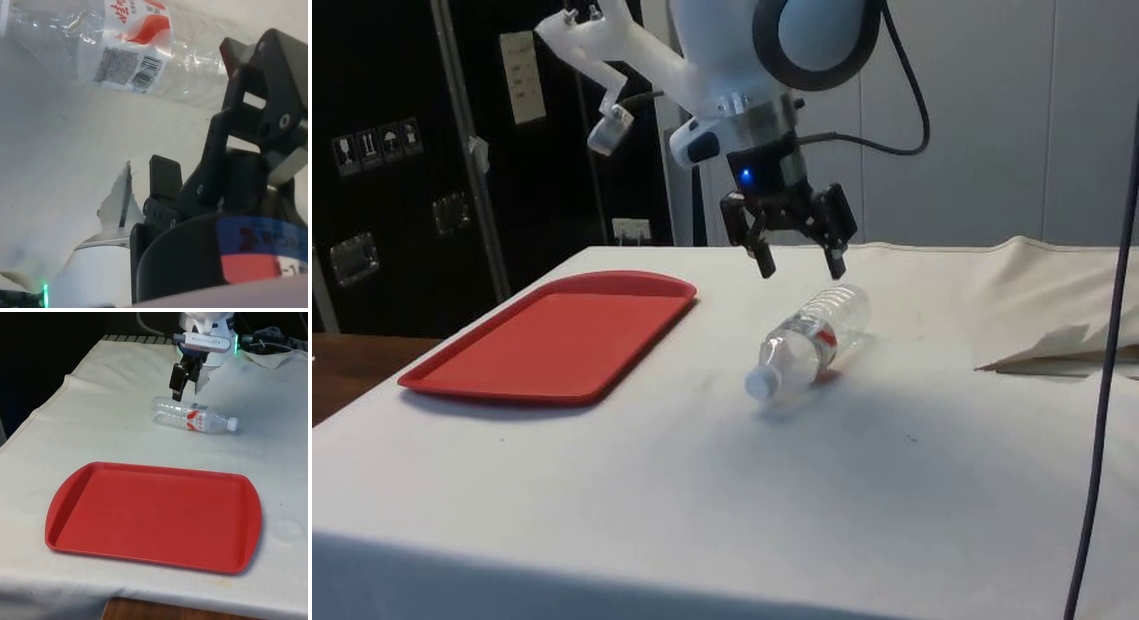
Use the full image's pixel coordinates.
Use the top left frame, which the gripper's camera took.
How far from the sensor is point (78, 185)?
18.43 inches

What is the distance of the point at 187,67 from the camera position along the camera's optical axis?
277 mm

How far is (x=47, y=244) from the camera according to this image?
21.18 inches

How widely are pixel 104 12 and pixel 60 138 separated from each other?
7.08 inches

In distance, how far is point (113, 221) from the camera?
21.93 inches

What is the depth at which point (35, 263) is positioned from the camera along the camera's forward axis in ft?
1.835

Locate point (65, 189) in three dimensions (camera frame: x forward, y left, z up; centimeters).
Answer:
(46.9, 10.7, -4.2)

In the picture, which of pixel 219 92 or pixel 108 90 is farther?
pixel 108 90

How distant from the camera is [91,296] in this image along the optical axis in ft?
1.744

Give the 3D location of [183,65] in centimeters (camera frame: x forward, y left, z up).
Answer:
(27.4, -2.1, 6.2)

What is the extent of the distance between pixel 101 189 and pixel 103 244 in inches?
4.82

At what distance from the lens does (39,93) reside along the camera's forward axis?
347mm

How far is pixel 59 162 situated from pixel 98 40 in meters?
0.209

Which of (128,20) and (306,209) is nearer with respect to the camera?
(128,20)

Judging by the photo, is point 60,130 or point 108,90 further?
point 60,130

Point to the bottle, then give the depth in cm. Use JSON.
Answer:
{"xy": [126, 45], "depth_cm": 25.2}

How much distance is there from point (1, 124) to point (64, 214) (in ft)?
0.579

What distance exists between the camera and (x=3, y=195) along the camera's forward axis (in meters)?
0.456
